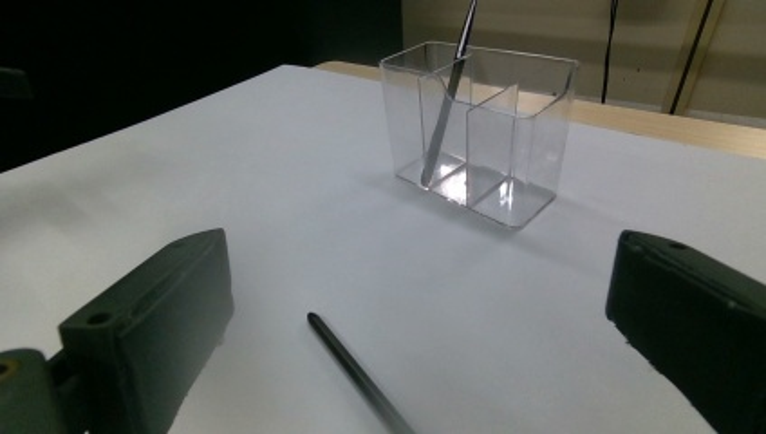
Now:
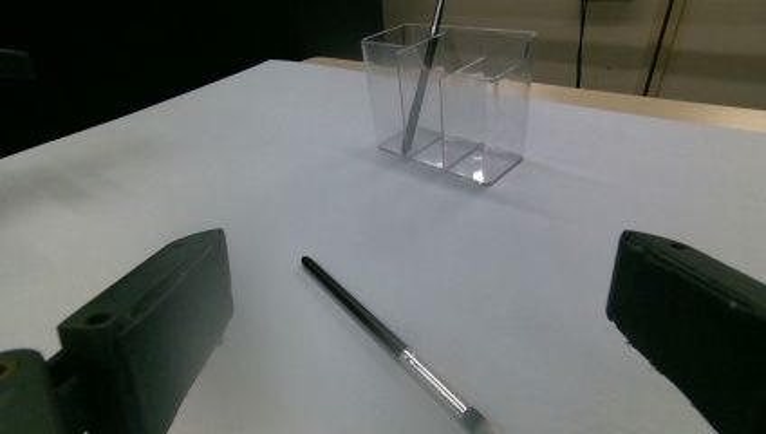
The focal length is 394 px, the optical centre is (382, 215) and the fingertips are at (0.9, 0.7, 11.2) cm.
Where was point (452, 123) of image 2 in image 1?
[478, 154]
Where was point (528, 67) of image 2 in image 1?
[568, 103]
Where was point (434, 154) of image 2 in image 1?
[457, 187]
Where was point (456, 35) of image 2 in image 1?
[485, 56]
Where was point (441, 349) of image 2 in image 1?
out of view
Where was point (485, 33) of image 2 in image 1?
[518, 56]
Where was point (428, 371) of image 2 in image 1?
out of view
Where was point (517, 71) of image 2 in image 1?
[556, 107]
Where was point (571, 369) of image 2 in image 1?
out of view
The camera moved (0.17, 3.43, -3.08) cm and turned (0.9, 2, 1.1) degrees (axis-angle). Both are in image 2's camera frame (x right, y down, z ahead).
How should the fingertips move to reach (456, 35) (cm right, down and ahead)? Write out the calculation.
Match in image 1: (485, 56)
Lens distortion: small
Corrected for the turn = (485, 56) rotated by (-0.9, -2, -1.1) degrees = (467, 63)
Shift in y = 63 − 35 = 28 px
Pixels from centre = 63 − 215 = -152 px
Depth = (focal length × move down − pixels from centre × move ahead) / shift = (394 × 3.43 − (-152) × (-3.08)) / 28 = (1351.42 − 468.16) / 28 = 883.26 / 28 = 31.5 cm
Right of the camera = (x − centre x) × depth / focal length = (456 − 382) × 31.5 / 394 = 5.9 cm
Down from the camera = (y − centre y) × depth / focal length = (35 − 215) × 31.5 / 394 = -14.4 cm
Offset = (right, down, depth) − fingertips = (5.9, -14.4, 31.5) − (0.9, 0.7, 11.2) = (5.0, -15.1, 20.3) cm
Would closing now pinch that exact spot? no
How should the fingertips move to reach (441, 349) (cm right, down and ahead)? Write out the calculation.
Match in image 1: out of view, so can't triangulate
Depth by eye ≈ 19.8 cm
Right of the camera = (x − centre x) × depth / focal length = (441 − 382) × 19.8 / 394 = 3.0 cm
Down from the camera = (y − centre y) × depth / focal length = (349 − 215) × 19.8 / 394 = 6.7 cm
Offset = (right, down, depth) − fingertips = (3.0, 6.7, 19.8) − (0.9, 0.7, 11.2) = (2.1, 6.0, 8.6) cm
Would closing now pinch that exact spot? no
